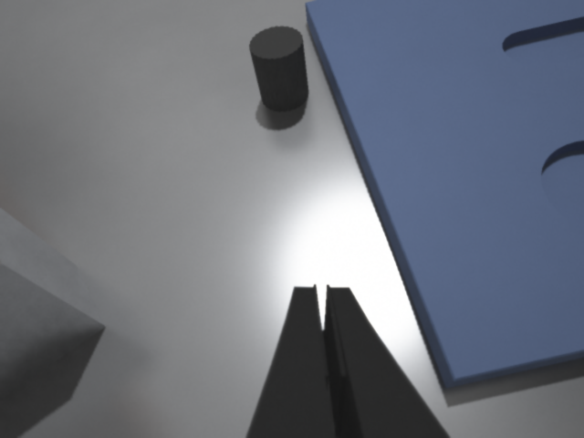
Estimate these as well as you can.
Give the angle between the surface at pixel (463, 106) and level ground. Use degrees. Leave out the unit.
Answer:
0
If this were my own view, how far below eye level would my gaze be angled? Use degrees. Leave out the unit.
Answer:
56
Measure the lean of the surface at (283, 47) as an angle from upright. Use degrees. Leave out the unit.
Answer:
90
